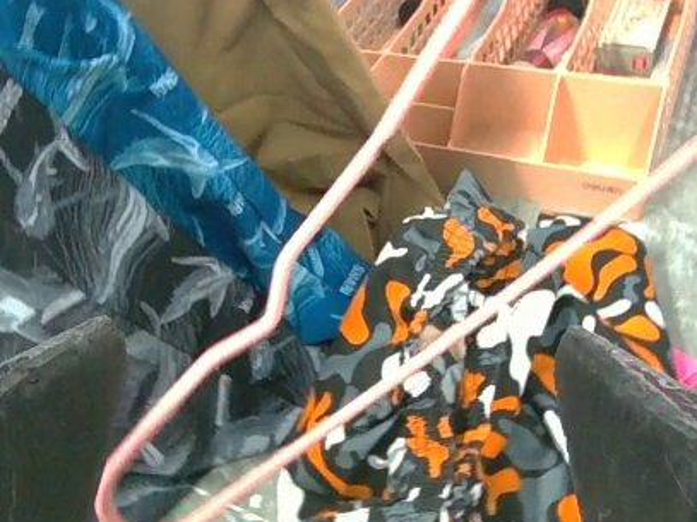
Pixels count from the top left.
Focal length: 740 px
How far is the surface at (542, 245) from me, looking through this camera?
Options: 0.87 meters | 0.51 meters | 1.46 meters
0.51 meters
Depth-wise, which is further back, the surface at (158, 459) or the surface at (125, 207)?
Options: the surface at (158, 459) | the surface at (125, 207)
the surface at (158, 459)
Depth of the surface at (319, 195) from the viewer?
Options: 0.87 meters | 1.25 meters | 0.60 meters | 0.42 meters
0.60 meters
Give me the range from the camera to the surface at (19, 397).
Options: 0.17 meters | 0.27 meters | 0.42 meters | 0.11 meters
0.11 meters
